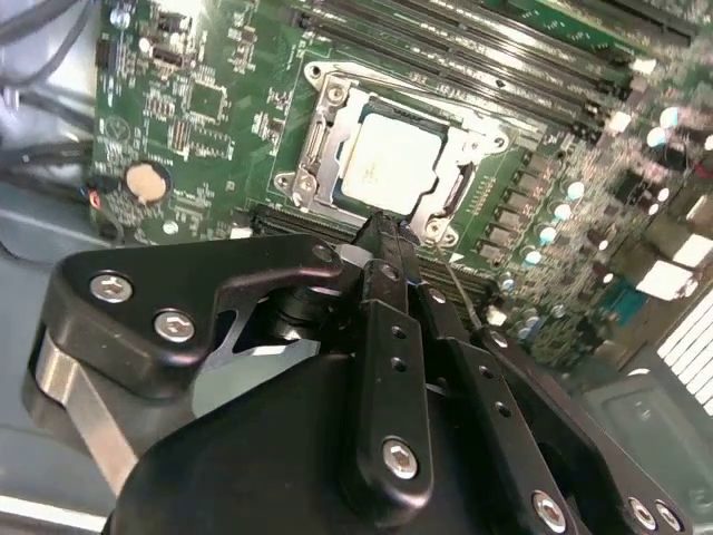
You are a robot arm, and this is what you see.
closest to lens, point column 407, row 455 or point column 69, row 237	point column 407, row 455
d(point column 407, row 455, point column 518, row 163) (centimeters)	19.0
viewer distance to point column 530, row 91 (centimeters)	20.1
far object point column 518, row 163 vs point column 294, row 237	point column 518, row 163
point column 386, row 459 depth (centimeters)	6.1
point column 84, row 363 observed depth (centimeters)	6.8
